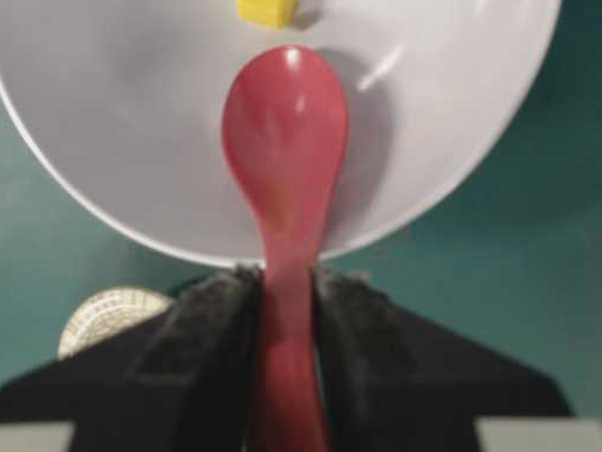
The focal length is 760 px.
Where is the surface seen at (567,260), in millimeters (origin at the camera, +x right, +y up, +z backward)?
(83, -11, -236)

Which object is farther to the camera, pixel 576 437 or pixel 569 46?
pixel 569 46

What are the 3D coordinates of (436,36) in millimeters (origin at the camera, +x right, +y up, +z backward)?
(37, 52, -211)

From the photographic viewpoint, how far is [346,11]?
0.227 metres

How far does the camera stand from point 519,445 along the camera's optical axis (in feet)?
0.245

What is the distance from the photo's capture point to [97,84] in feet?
0.731

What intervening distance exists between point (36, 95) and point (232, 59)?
61mm

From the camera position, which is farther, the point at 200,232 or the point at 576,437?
the point at 200,232

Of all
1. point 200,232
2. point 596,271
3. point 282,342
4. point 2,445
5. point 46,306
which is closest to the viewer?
point 2,445

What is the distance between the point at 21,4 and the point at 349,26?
3.67 inches

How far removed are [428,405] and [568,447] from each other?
0.048ft

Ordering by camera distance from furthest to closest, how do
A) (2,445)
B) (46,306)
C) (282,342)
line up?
(46,306), (282,342), (2,445)

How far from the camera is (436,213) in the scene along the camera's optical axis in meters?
0.246

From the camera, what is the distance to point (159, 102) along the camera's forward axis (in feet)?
0.756

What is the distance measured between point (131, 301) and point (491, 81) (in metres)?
0.133

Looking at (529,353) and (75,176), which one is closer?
(75,176)

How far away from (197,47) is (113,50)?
26 millimetres

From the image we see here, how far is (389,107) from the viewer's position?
214 mm

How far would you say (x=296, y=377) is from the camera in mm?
141

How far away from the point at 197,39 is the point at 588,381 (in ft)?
0.536

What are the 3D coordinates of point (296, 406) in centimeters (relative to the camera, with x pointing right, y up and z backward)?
(-0.1, -3.3, -13.7)

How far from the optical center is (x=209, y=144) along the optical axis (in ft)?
0.735

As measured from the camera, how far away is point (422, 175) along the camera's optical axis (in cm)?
18.3
